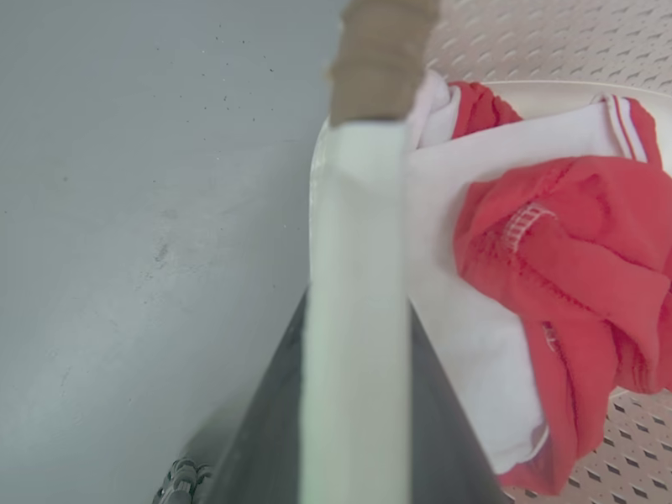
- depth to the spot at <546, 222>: 147 millimeters
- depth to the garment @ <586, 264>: 145 millimeters
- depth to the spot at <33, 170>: 419 millimeters
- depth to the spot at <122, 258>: 425 millimeters
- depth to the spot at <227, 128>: 429 millimeters
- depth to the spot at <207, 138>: 428 millimeters
